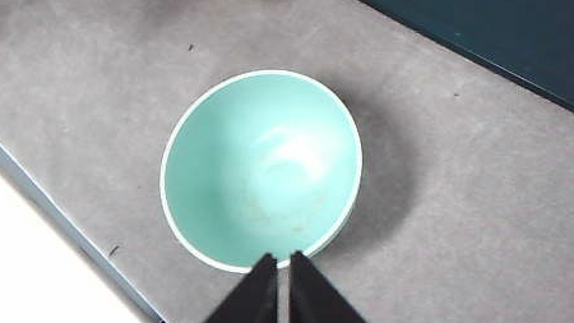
The span of the teal bowl from edge to edge is 12 cm.
From where the picture was taken, the teal bowl is about 38 cm away.
